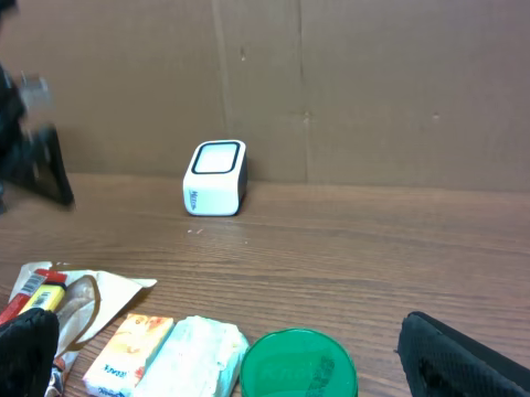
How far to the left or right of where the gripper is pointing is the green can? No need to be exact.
4 centimeters right

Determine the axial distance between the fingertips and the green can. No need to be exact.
8 centimeters

